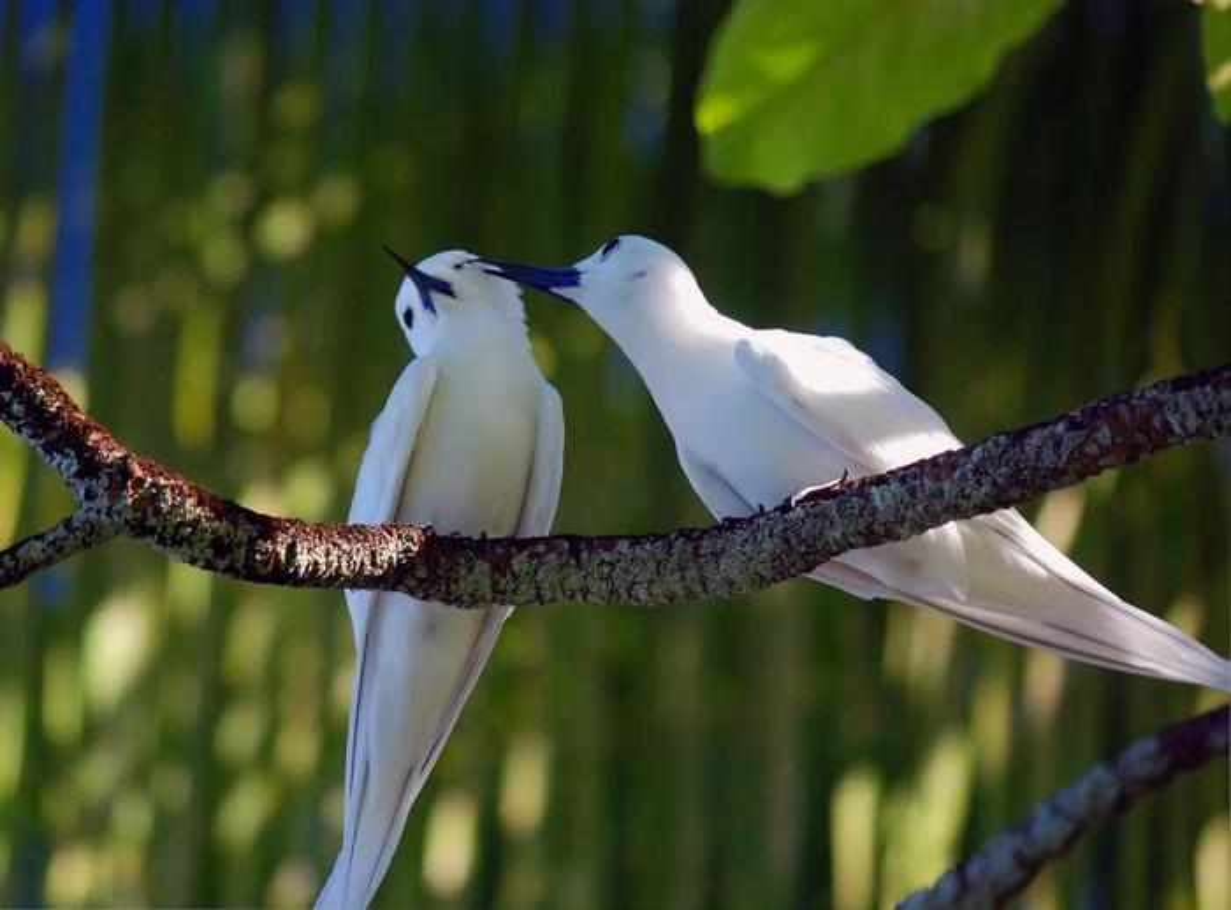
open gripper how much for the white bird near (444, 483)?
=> 6.1 centimetres
